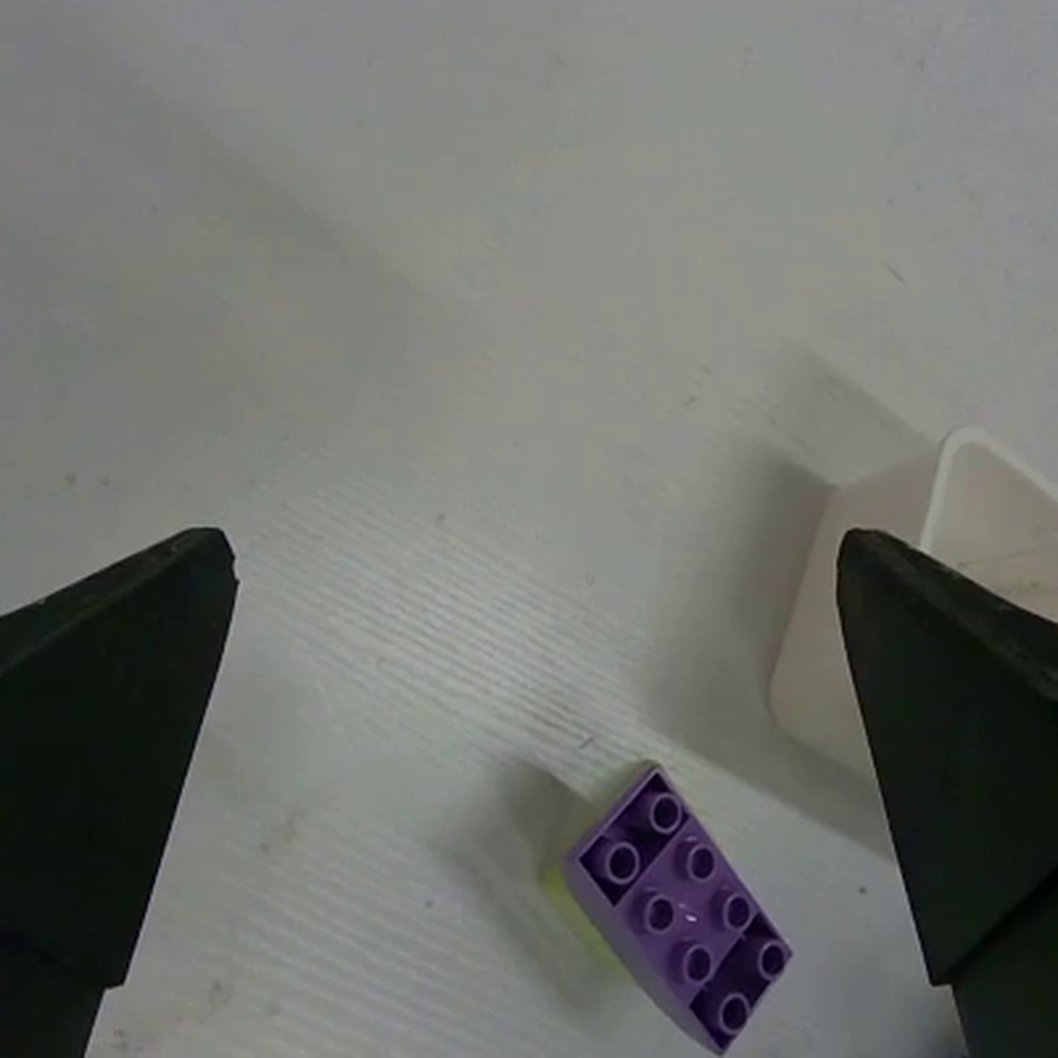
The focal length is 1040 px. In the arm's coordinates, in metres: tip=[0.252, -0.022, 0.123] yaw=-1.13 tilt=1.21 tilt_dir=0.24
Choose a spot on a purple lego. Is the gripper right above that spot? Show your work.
Purple lego: pixel (650, 874)
Spot straight below the gripper: (325, 625)
Offset right in the image: about 0.072 m
Offset up in the image: about -0.058 m
Image right, in the arm's axes = (cos(yaw), sin(yaw)) = (cos(-1.13), sin(-1.13)) = (0.427, -0.904)
Image up, in the arm's axes = (-sin(yaw), cos(yaw)) = (0.904, 0.427)
Move = offset right * image right + offset up * image up = 0.072 * (0.427, -0.904) + (-0.058) * (0.904, 0.427) = (-0.022, -0.090) m
Target = tip + move = (0.252, -0.022) + (-0.022, -0.090) = (0.230, -0.112) m
Distance to move = sqrt((-0.022)^2 + (-0.090)^2) = 0.093 m
Lined up (within 0.02 m)? 0.093 >= 0.02, so no
